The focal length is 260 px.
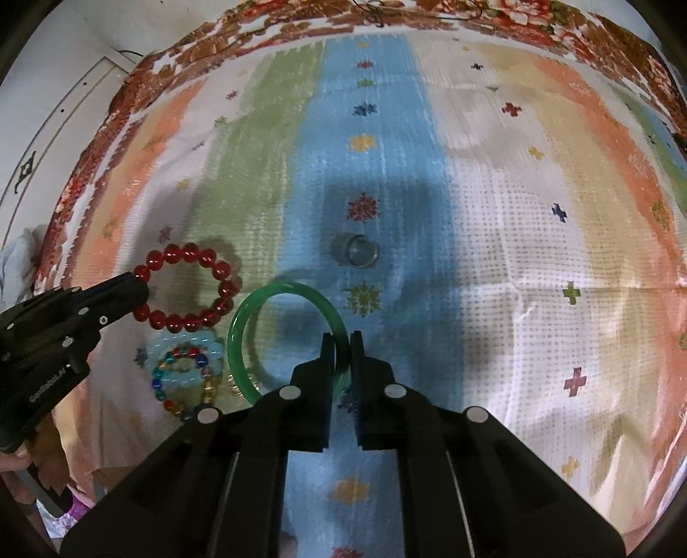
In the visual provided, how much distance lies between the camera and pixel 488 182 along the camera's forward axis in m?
0.16

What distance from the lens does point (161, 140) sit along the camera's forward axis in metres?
0.29

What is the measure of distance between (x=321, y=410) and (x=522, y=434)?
4.99 inches

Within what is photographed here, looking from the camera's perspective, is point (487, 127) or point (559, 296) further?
point (487, 127)

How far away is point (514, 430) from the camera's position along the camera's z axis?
4.26 inches

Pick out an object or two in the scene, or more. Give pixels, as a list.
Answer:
- small clear ring [360,251]
- green bangle [245,339]

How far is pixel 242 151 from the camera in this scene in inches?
8.83

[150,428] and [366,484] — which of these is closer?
[366,484]

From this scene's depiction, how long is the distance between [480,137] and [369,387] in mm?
202

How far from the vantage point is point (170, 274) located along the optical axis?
195mm

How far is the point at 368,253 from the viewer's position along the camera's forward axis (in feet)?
0.53

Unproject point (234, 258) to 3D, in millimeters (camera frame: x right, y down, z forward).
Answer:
(-81, -14, 184)

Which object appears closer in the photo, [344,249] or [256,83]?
[344,249]

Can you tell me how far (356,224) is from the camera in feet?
0.56

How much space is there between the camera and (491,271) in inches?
5.55

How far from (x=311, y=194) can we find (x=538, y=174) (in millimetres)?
178

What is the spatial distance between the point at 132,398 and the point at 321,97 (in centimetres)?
35.1

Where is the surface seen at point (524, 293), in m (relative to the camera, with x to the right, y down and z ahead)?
(0.109, 0.009, 0.132)
